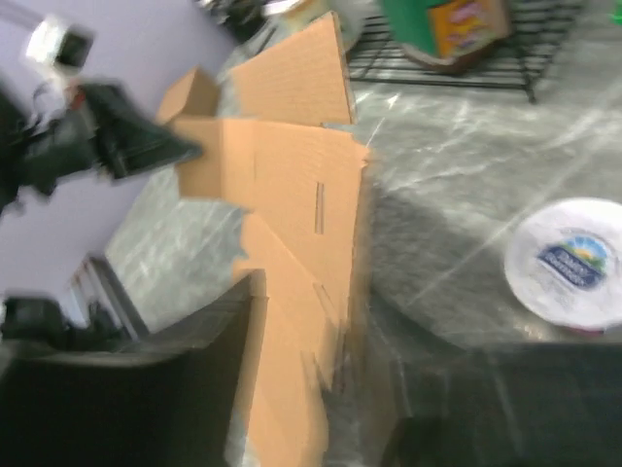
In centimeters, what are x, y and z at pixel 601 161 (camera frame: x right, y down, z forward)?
(20.8, -5.1, 27.8)

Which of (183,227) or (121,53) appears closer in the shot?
(183,227)

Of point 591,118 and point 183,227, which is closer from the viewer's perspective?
point 591,118

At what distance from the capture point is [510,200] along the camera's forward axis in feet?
1.007

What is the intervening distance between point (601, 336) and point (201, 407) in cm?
26.0

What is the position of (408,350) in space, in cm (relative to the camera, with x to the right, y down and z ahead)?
(1.7, 2.3, 7.3)

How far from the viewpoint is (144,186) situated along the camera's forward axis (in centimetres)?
80.8

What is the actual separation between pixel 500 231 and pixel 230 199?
0.845 ft

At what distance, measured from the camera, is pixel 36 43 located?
0.351m

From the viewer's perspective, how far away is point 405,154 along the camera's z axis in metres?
0.395

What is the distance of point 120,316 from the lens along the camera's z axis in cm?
60.8

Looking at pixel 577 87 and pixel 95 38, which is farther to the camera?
pixel 95 38

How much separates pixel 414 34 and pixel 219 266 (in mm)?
356

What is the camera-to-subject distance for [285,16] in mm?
467

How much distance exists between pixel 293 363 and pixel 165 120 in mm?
595

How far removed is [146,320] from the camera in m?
0.567

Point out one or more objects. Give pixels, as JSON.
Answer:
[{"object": "sheet", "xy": [291, 196]}]

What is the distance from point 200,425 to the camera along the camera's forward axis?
0.069 meters
